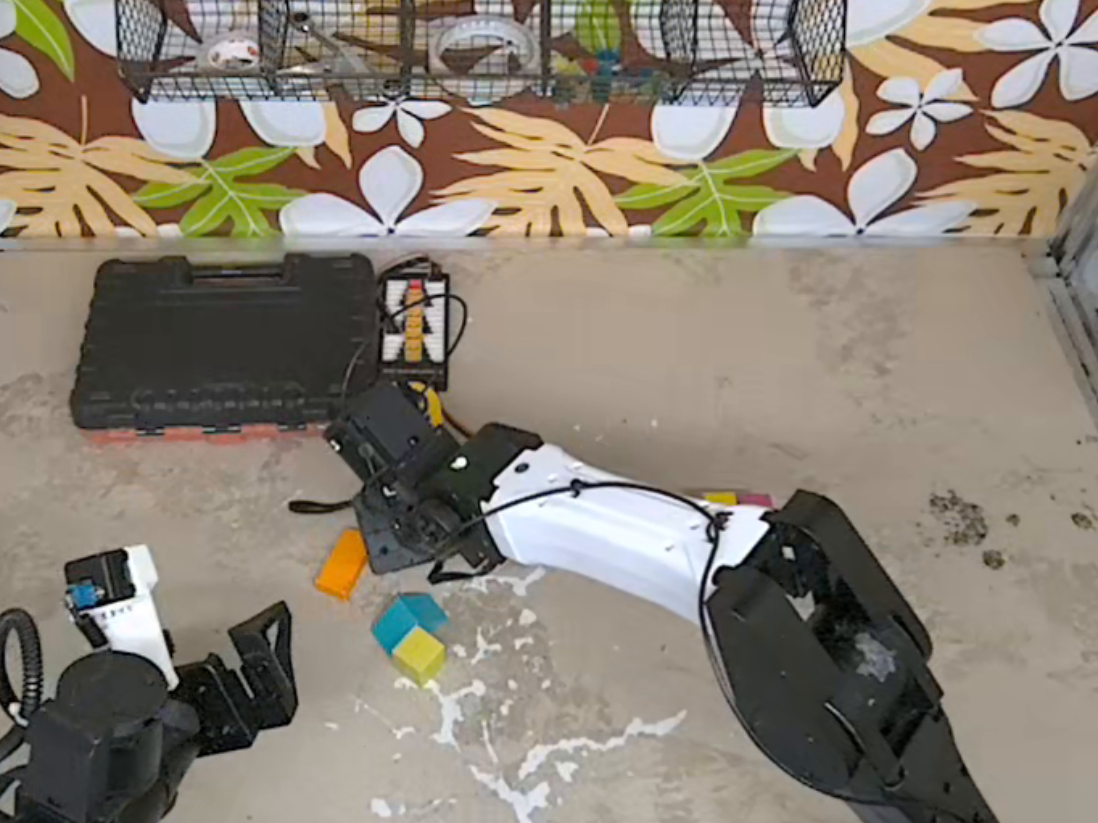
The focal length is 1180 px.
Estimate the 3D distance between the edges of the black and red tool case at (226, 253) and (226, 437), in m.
0.214
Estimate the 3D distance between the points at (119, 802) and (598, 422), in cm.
58.9
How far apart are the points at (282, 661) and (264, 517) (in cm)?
26.9
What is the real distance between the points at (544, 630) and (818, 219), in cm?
56.1
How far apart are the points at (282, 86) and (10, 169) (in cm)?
40.3
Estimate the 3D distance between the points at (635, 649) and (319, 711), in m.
0.256
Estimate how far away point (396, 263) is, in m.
1.207
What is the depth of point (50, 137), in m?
1.164
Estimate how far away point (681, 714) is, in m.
0.915
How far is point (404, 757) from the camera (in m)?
0.892
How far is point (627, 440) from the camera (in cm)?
107.6
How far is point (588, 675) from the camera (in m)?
0.939
